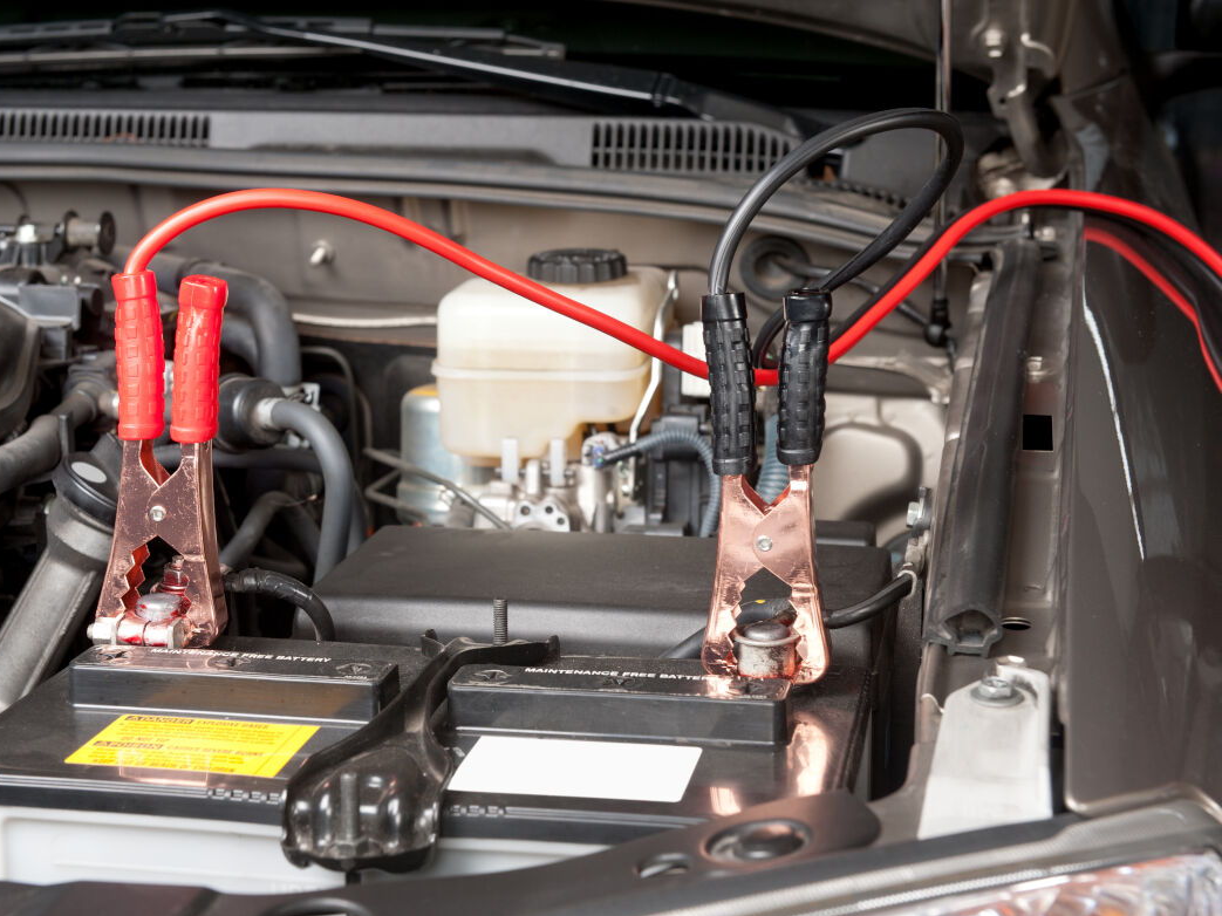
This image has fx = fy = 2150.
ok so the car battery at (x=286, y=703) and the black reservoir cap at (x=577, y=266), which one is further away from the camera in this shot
The black reservoir cap.
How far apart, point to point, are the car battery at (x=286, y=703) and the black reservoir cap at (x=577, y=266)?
36.3 cm or so.
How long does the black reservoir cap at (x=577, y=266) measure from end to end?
That's around 4.6 cm.
